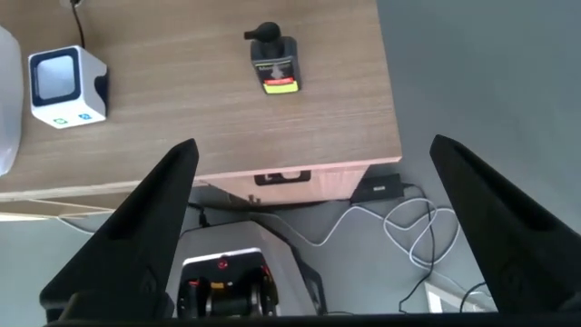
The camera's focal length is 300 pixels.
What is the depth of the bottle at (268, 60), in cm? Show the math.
Real size ≈ 6.2 cm
Edge pixels: (252, 65), (297, 52)
Apparent size = sqrt((297 - 252)^2 + (65 - 52)^2) = 47 px
Depth = focal length * real size / apparent size = 300 * 6.2 / 47 = 39.6 cm
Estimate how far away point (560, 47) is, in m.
1.262
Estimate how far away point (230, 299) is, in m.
0.949
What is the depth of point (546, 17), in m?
1.304
